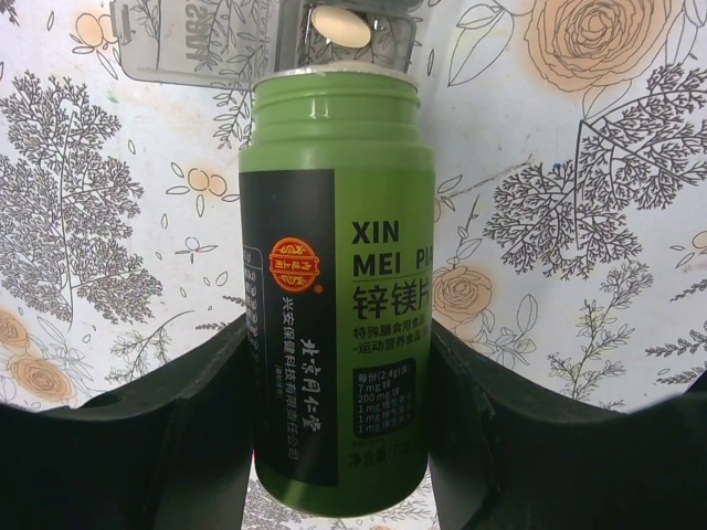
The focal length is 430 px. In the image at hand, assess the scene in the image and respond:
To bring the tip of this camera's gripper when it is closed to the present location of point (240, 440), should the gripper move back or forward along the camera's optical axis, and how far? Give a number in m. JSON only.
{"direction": "back", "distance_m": 0.038}

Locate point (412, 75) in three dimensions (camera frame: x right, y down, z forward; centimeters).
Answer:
(2.2, -6.4, 14.2)

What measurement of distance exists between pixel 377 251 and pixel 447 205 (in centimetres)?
8.3

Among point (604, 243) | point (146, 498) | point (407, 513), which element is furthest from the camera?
point (407, 513)

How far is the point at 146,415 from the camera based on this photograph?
6.1 cm

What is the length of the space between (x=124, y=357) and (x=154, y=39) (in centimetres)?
16.9

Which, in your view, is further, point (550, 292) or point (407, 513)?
point (407, 513)

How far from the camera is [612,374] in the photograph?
198 mm

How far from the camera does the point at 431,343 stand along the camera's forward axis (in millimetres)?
114

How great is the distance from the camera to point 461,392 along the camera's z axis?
87mm

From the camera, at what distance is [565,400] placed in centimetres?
7.5

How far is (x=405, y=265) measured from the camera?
0.314 feet

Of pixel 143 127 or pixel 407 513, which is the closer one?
pixel 143 127

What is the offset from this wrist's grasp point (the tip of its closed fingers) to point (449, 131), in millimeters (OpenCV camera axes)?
(38, -66, 1)

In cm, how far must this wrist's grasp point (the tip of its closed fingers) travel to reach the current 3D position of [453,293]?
6.1

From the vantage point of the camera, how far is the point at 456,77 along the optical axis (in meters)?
0.141

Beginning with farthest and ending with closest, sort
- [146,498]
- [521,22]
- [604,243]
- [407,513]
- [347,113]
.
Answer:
[407,513] > [604,243] > [521,22] > [347,113] > [146,498]

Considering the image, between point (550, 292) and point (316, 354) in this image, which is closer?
point (316, 354)

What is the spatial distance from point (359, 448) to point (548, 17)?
13.3 centimetres

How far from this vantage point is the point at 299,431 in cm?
9.9

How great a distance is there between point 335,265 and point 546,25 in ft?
0.340

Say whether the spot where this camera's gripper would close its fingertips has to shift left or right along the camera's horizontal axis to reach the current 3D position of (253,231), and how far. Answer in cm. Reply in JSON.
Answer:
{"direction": "left", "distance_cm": 1.9}

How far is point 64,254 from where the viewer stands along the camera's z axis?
20.6 cm

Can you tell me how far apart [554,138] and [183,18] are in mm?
131

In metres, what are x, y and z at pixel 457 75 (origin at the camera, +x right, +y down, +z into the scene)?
(0.037, -0.063, 0.140)

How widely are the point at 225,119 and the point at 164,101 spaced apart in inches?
0.94

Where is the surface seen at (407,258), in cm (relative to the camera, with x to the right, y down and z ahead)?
(1.4, -0.2, 9.6)
